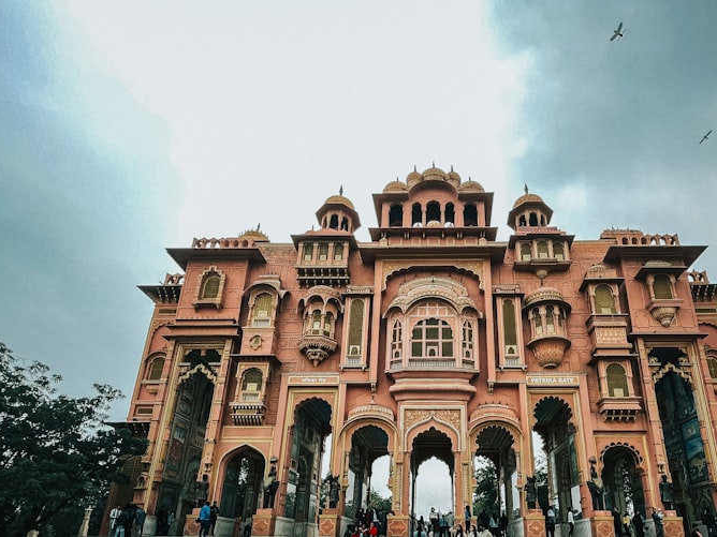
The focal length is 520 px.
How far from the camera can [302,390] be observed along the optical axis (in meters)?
23.1

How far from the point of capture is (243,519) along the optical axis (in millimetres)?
24848

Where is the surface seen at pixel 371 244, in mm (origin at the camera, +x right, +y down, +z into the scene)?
(729, -1140, 25597)

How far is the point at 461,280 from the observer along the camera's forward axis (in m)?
24.8

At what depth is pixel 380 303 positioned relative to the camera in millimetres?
24284

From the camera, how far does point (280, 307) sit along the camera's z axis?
993 inches

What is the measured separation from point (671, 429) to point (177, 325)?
23412mm

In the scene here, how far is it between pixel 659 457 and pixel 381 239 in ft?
51.4

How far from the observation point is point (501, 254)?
24.6 metres

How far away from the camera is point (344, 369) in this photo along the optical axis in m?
23.0

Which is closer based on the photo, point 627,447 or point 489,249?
point 627,447

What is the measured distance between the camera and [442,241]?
2549cm

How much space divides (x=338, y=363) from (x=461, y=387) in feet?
18.3

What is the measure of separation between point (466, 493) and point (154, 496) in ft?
39.6

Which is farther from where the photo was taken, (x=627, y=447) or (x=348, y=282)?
(x=348, y=282)

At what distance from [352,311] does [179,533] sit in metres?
11.9

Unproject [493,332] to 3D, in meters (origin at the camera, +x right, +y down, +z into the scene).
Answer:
(6.12, 2.93, 23.00)

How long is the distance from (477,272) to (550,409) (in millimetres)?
7271

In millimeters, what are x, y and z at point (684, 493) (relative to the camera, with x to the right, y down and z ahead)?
(14121, 9825, 20970)

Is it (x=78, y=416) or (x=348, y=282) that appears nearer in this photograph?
(x=78, y=416)

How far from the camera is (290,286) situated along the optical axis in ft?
85.5
